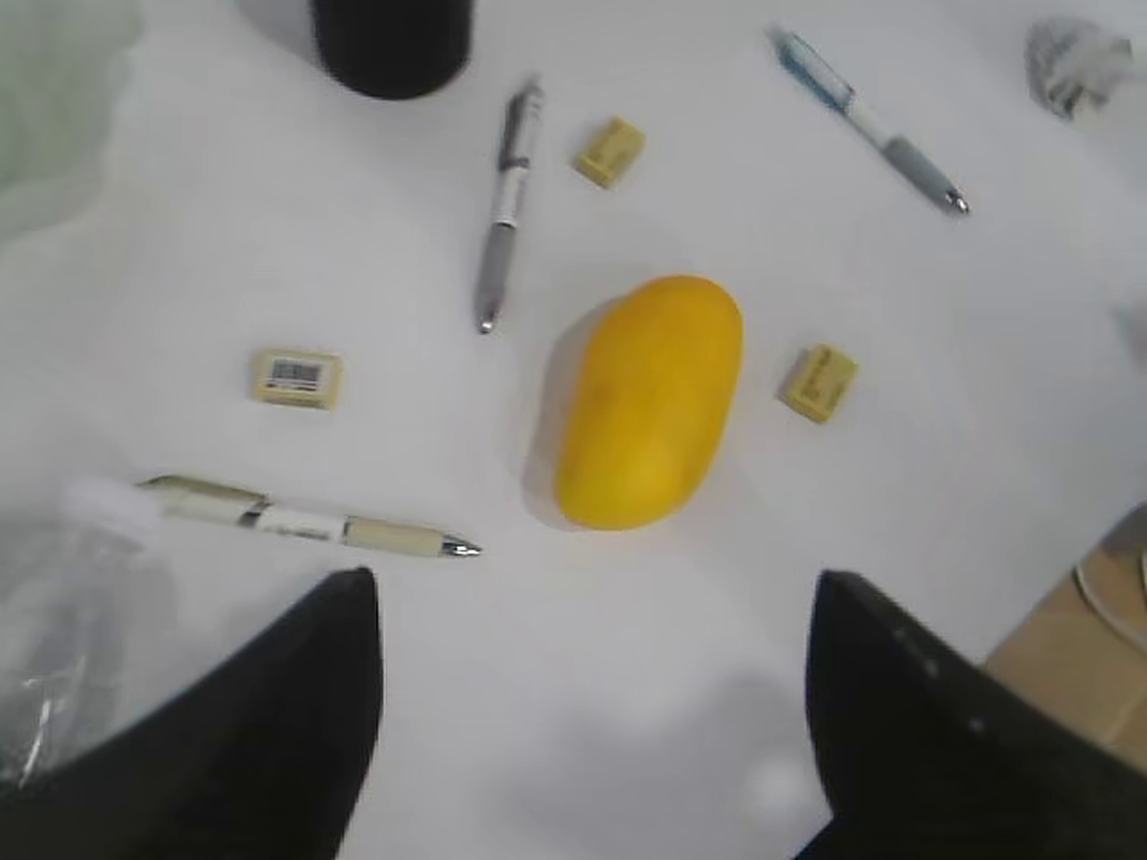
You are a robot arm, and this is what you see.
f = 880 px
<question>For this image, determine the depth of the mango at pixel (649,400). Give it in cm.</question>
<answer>34.3 centimetres</answer>
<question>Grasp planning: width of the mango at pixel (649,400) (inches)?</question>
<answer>2.5 inches</answer>
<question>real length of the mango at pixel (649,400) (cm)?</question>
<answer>11.2 centimetres</answer>
